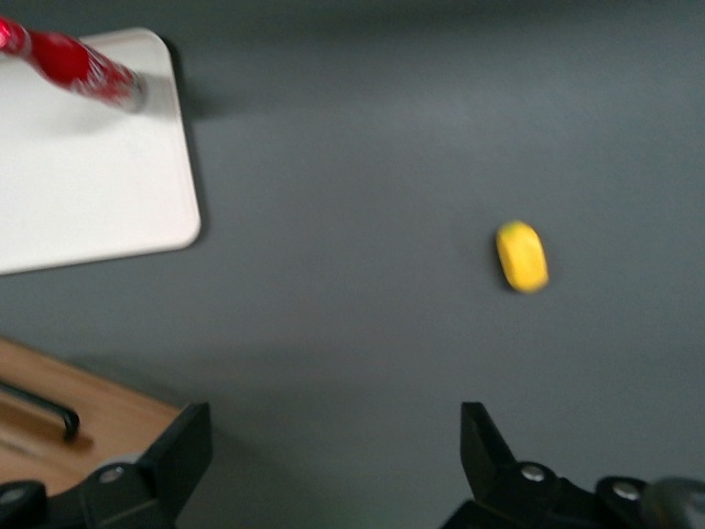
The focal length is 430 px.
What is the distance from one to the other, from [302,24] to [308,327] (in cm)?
37.4

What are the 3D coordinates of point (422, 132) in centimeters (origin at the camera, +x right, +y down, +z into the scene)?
(7.9, -16.1, 51.7)

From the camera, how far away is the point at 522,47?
501 mm

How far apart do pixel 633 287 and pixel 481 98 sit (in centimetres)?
30.2

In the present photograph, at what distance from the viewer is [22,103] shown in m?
0.53

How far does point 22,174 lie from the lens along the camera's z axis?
1.786 feet

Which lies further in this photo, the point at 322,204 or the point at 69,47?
the point at 322,204

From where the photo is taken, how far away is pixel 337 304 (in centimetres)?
54.5

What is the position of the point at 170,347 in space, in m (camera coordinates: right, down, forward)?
(-0.249, 0.110, 0.561)

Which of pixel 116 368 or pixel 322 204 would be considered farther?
pixel 116 368

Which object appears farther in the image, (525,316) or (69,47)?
(525,316)

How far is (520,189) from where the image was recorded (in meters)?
0.52

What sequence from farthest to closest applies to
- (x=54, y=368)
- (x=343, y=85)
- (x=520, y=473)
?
1. (x=54, y=368)
2. (x=343, y=85)
3. (x=520, y=473)

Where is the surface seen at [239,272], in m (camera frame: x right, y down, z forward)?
(-0.152, 0.010, 0.546)

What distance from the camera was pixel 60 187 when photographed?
54.4 centimetres

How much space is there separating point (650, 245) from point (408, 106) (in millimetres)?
346

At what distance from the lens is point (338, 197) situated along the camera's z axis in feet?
1.74

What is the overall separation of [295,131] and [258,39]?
12.0 centimetres

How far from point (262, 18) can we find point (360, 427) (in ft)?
1.74

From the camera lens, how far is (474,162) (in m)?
0.52

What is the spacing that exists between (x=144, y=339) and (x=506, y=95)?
55.5 cm

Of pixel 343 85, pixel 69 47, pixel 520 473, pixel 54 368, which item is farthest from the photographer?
pixel 54 368

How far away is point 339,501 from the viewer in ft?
1.89
